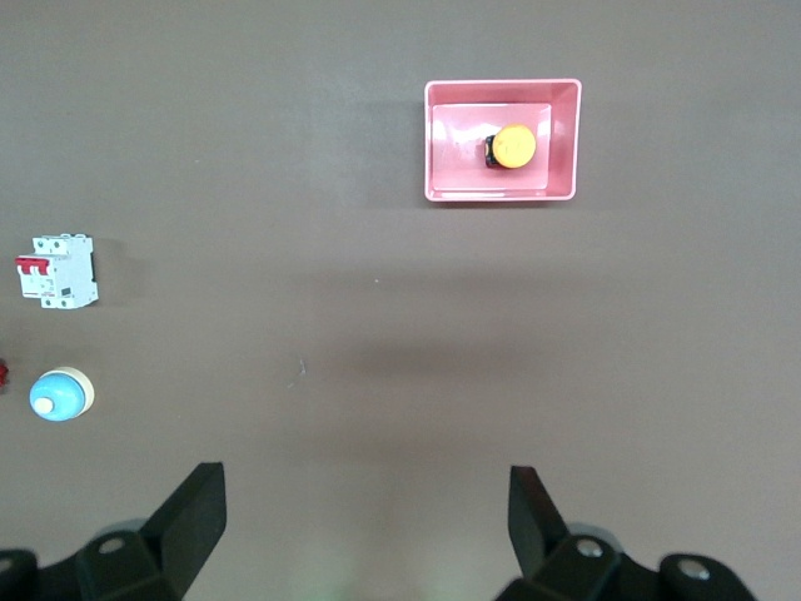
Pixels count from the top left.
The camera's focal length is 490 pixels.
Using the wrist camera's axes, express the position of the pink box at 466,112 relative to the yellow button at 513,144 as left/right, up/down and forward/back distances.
0.03 m left, 0.06 m up and 0.07 m forward.
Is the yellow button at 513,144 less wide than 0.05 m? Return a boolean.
True
